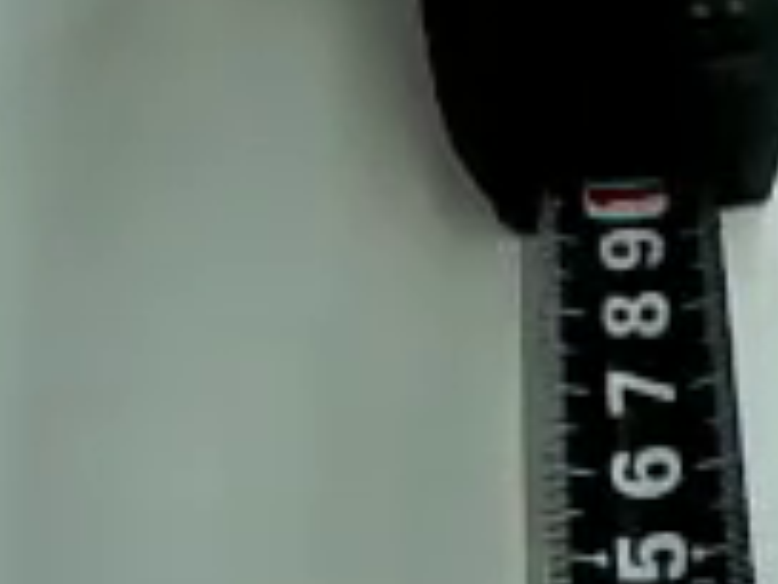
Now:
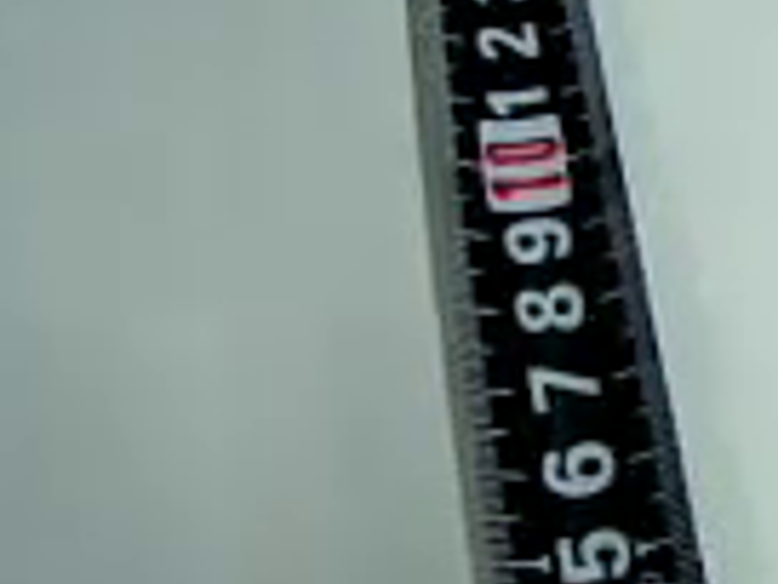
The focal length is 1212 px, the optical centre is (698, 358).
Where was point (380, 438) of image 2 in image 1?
out of view
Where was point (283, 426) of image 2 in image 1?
out of view
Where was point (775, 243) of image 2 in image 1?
out of view
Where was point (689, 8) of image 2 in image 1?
out of view
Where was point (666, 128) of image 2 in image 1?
out of view
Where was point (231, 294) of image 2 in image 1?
out of view
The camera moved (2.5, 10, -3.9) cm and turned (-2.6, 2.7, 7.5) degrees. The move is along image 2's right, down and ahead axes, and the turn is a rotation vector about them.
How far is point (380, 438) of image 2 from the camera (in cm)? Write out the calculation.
Same point in image 1: out of view, so can't triangulate
Depth ~ 15.1 cm
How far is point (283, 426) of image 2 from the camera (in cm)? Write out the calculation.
Same point in image 1: out of view, so can't triangulate
Depth ~ 15.3 cm
